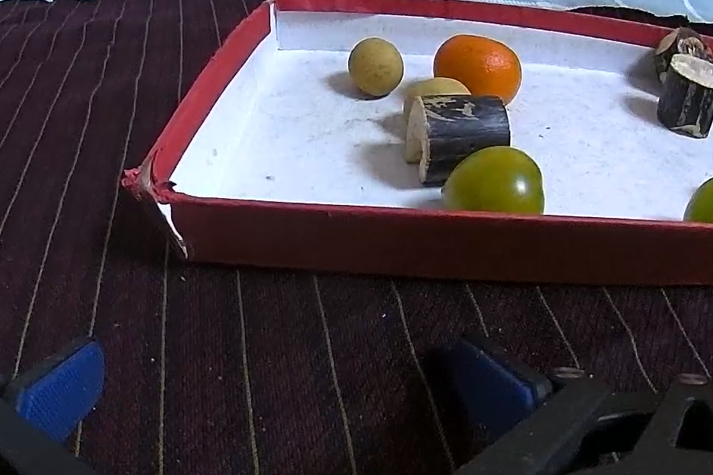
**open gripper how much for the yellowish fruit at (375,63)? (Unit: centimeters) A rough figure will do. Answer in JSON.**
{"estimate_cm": 3}

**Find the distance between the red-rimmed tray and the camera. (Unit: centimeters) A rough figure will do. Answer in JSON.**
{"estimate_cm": 23}

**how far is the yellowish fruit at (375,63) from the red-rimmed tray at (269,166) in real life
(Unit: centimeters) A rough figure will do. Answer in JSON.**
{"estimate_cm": 8}

